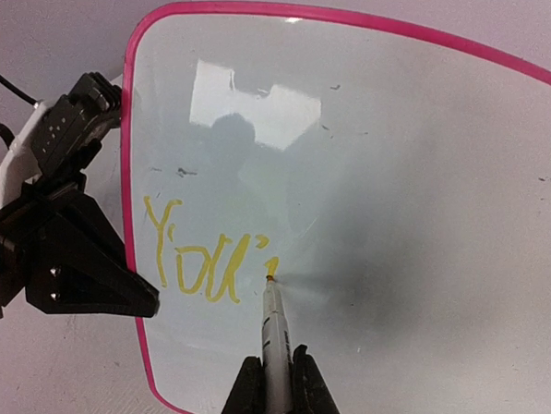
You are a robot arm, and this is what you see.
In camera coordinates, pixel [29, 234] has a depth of 13.4 cm.
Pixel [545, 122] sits 10.6 cm from the camera.
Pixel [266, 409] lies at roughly 7.2 cm from the camera.
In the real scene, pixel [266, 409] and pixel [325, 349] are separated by 10.6 cm, point to point.
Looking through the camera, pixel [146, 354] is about 20.4 cm away.
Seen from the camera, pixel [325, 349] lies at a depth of 16.9 cm.
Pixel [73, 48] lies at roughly 47.4 cm from the camera.
